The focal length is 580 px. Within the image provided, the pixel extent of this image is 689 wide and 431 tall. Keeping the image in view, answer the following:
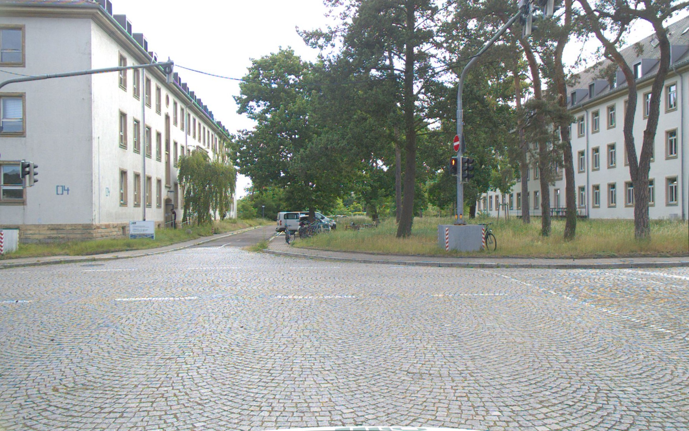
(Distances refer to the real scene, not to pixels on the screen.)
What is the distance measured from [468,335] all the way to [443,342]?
0.60 metres

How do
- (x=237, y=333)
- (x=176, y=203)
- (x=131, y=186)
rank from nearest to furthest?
(x=237, y=333) < (x=131, y=186) < (x=176, y=203)

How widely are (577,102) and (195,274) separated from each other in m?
57.1

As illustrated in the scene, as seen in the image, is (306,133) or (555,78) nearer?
(555,78)

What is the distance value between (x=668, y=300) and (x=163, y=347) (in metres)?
8.86

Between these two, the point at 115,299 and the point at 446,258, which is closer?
the point at 115,299

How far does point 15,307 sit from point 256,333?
5.26 m

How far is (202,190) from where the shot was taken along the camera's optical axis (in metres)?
51.2

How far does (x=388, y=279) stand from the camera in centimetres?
1367

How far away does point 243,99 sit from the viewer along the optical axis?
4103 centimetres

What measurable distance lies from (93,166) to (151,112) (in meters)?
12.9

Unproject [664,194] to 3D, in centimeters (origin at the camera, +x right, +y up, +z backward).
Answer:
(2514, 136, -4631)

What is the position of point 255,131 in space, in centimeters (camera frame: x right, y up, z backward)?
(-730, 592, -4486)

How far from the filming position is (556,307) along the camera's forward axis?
385 inches

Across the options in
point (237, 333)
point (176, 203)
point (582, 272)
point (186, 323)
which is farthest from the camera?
point (176, 203)

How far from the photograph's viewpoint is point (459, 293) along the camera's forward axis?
37.6ft

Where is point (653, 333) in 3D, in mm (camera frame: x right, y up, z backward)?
(4031, -1538, -7707)

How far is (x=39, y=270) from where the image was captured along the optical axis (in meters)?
17.5

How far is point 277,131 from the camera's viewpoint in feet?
124

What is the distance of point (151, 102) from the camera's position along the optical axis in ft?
141

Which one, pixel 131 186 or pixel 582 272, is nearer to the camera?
pixel 582 272

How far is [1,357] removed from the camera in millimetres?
6493

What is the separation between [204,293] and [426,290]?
14.9 feet
